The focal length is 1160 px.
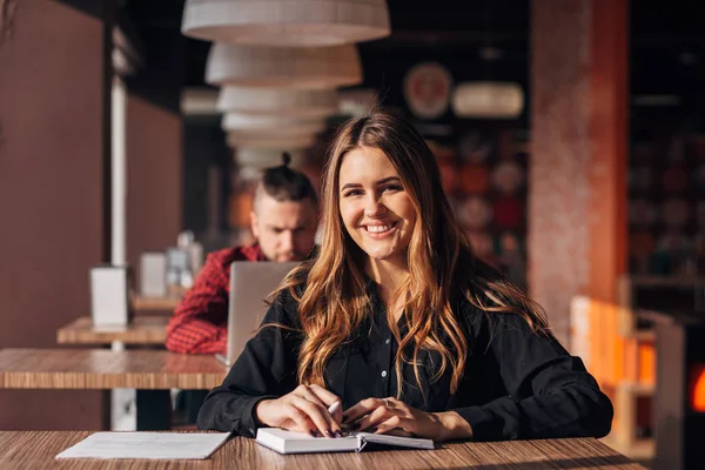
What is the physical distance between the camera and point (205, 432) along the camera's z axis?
8.12 feet

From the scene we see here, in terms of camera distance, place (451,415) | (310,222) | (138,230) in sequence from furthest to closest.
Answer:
(138,230) > (310,222) > (451,415)

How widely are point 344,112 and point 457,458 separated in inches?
640

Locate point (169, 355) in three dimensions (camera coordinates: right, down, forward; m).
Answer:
(-0.64, 0.42, 4.09)

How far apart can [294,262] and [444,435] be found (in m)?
1.38

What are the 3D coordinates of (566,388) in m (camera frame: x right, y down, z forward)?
(0.46, 0.33, 2.51)

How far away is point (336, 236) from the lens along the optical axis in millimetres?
2727

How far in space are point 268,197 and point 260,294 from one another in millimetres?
789

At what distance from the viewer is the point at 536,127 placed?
9188mm

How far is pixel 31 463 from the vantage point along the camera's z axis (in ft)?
7.04

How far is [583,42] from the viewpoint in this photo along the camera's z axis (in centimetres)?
882

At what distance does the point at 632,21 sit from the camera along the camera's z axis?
13445 mm

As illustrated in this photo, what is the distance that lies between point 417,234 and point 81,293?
3202 mm

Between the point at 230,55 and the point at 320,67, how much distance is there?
519mm

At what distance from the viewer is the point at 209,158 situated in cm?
2336

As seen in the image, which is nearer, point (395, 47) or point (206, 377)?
point (206, 377)

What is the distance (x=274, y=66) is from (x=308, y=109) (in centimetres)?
233

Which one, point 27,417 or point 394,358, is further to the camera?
point 27,417

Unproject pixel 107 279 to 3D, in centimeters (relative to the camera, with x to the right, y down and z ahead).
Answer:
(-108, 19, 512)

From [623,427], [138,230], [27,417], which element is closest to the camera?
[27,417]

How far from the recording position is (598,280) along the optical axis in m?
8.60

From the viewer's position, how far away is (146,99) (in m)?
11.2

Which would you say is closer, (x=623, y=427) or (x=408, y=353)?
(x=408, y=353)
